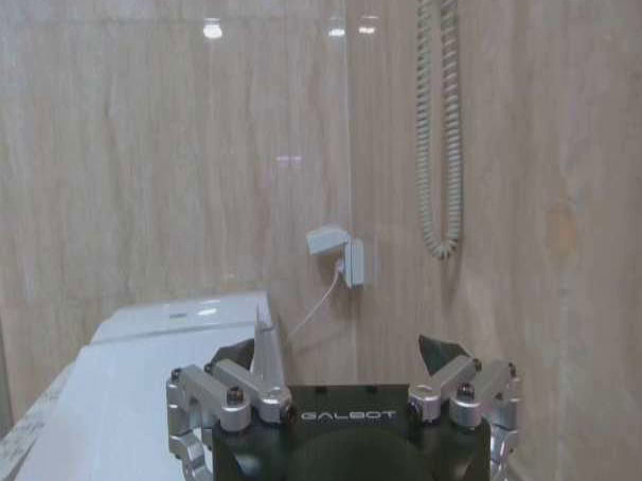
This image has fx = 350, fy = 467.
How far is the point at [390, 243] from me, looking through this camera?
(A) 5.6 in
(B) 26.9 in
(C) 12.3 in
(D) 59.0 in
B
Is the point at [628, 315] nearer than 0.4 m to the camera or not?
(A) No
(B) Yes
B
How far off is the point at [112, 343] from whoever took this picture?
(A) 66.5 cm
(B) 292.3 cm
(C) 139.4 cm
A
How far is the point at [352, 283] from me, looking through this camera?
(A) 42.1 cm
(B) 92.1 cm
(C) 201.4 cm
B
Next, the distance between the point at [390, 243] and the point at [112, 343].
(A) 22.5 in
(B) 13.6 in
A
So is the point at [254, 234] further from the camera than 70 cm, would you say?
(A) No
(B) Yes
B
